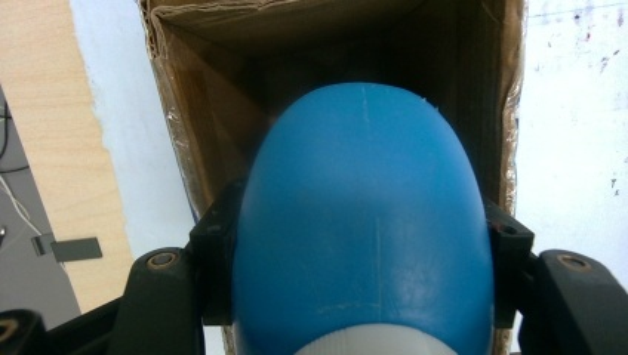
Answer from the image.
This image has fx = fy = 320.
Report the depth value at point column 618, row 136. 25.8 cm
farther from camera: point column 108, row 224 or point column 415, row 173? point column 108, row 224
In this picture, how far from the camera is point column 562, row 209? 27.3 cm
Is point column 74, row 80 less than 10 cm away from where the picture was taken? no
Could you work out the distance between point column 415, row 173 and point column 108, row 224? 32.1 cm
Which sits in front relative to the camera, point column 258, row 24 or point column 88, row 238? point column 258, row 24
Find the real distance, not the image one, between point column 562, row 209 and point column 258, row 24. 29.3 cm
